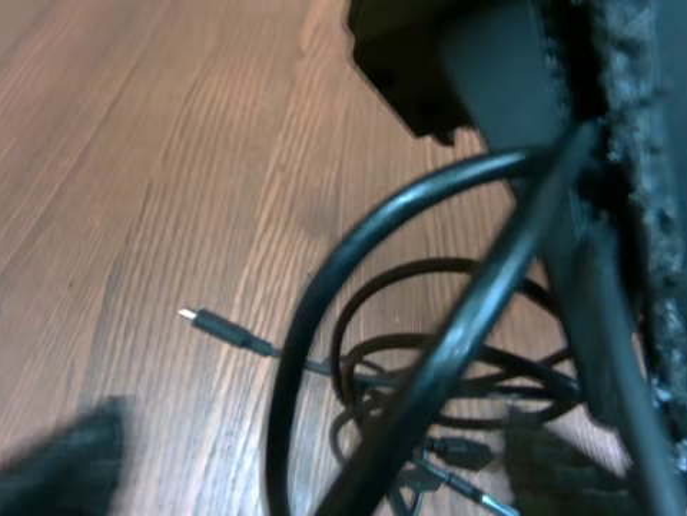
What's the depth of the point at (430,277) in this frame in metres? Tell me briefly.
It's about 0.428 meters away.
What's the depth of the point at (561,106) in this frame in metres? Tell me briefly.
It's about 0.079 meters away.
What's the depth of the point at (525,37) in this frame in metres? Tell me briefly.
It's about 0.081 meters away.
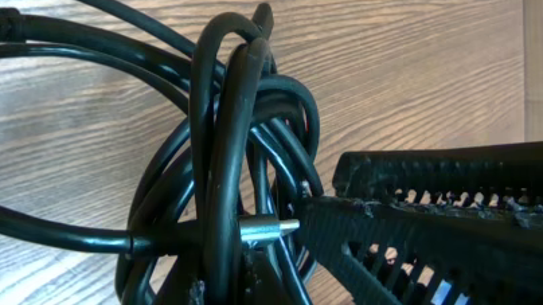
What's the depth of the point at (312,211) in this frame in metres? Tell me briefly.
It's about 0.127 meters away.
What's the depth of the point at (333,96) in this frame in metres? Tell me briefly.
It's about 0.427 meters away.
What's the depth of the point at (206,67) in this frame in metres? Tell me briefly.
It's about 0.098 meters away.
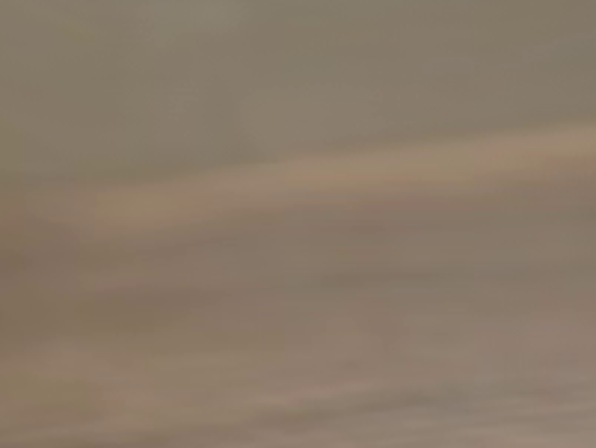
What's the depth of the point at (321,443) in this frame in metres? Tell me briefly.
It's about 0.400 meters away.
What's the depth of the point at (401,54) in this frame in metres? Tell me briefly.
It's about 0.620 meters away.
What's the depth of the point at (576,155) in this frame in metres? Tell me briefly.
It's about 0.575 meters away.
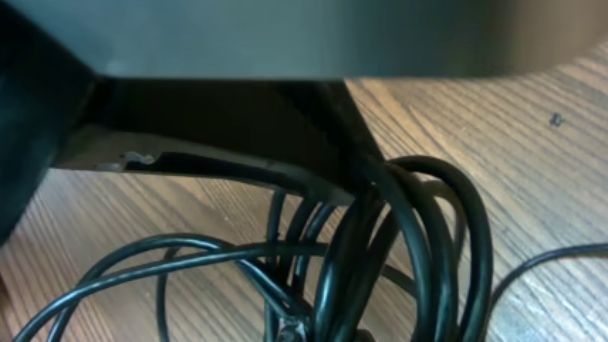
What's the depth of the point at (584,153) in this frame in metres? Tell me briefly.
It's about 0.292 meters away.
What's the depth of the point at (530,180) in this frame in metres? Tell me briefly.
It's about 0.297 meters away.
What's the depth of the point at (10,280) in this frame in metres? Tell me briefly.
It's about 0.408 meters away.
